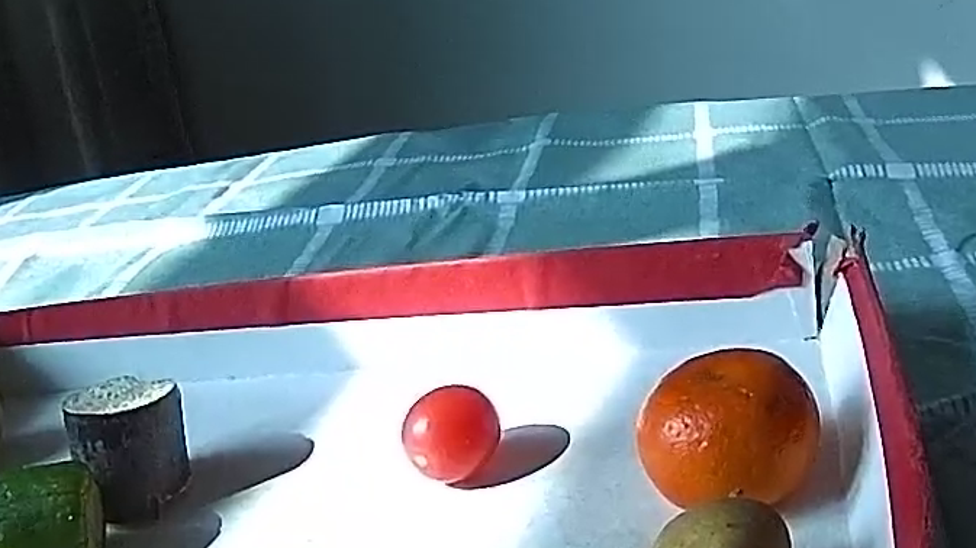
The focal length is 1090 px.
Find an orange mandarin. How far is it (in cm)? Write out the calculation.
Position in the image: (728, 425)
Endpoints: (635, 429), (820, 429)
Size in pixels = 820 - 635 = 185 px
Actual size ~ 4.4 cm
Depth = focal length * actual size / size in pixels = 1090 * 4.4 / 185 = 25.9 cm
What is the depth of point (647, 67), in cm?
111.5
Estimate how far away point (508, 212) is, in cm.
49.0
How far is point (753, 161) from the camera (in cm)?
50.1
